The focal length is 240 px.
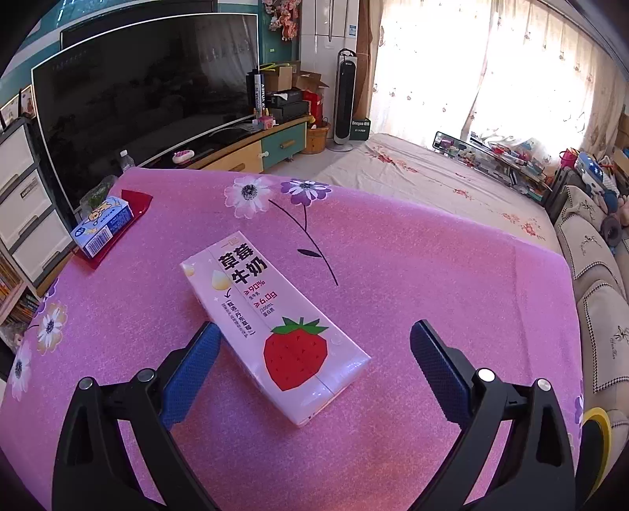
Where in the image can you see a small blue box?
[100,226]

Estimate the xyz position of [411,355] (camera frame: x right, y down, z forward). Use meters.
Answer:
(0.065, 0.064, 0.142)

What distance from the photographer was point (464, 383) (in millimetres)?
61

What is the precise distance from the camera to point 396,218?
20.4 centimetres

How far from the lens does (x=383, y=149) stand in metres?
1.71

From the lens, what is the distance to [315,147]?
75.76 inches

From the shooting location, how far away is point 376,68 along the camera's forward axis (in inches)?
71.17

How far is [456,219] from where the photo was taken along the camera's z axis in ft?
0.66

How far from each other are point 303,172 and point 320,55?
3.800 ft

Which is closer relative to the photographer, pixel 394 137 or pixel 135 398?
pixel 135 398

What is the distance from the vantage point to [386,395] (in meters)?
0.12

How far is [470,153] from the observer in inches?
67.01

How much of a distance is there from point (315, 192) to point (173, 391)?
19.2 cm

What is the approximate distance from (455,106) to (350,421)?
2.64 m

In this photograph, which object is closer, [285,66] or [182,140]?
[182,140]

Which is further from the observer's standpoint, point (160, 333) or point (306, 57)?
point (306, 57)

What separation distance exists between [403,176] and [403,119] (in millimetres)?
1168

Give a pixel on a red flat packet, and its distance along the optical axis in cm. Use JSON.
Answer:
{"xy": [138, 204], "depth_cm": 23.1}

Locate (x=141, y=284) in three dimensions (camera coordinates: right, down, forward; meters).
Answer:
(-0.148, 0.022, 0.171)

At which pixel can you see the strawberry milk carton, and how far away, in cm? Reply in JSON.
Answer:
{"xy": [271, 326], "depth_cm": 11.5}
